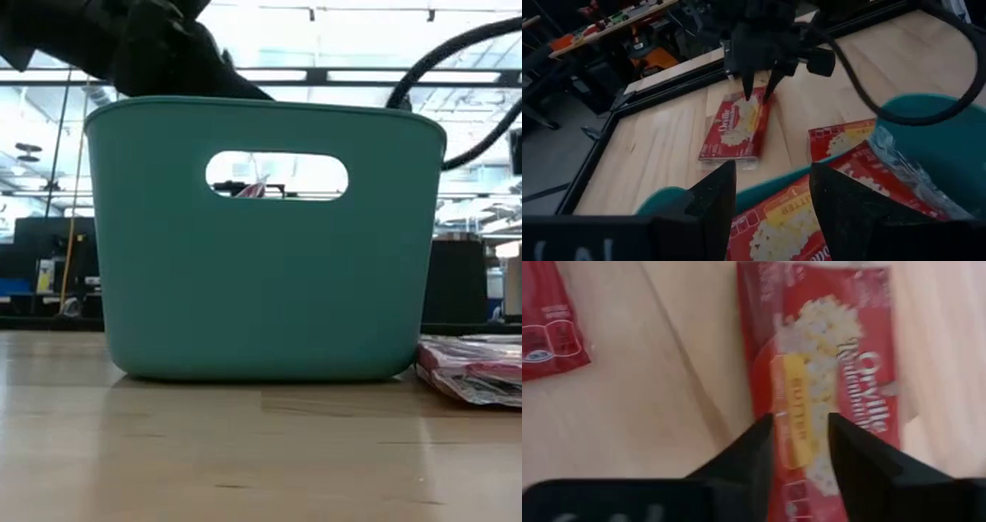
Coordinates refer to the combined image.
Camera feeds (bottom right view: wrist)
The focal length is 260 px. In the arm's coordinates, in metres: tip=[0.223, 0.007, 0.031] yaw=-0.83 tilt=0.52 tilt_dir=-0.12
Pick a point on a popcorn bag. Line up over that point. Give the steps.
Popcorn bag: pixel (833, 384)
Spot straight below the gripper: (775, 411)
Error right in the image ≈ 0.035 m
Error up in the image ≈ 0.014 m
Image right, in the arm's axes = (cos(yaw), sin(yaw)) = (cos(-0.83), sin(-0.83)) = (0.675, -0.738)
Image up, in the arm's axes = (-sin(yaw), cos(yaw)) = (0.738, 0.675)
Move = error right · image right + error up · image up = 0.035 · (0.675, -0.738) + 0.014 · (0.738, 0.675) = (0.034, -0.016) m
Goal = tip + move = (0.223, 0.007) + (0.034, -0.016) = (0.257, -0.009) m
Length of the move = √(0.034² + (-0.016)²) = 0.038 m
Lined up to begin with (within 0.02 m)? 0.038 ≥ 0.02, so no
